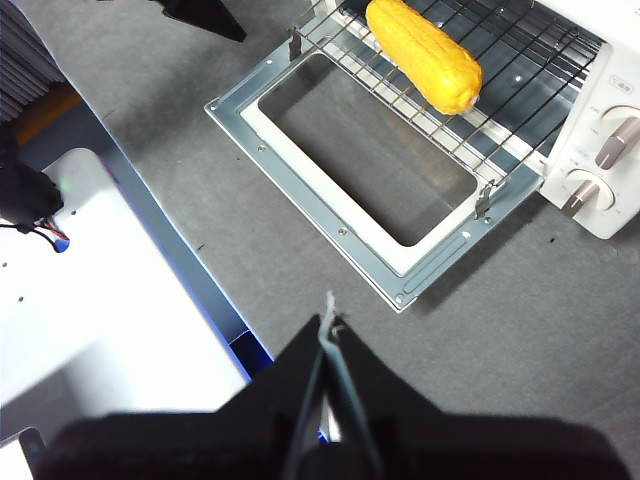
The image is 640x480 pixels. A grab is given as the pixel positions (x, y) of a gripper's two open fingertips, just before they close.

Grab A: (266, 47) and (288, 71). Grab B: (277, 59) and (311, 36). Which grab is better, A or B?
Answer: B

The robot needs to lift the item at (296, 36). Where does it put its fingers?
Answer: [[285, 38], [304, 58]]

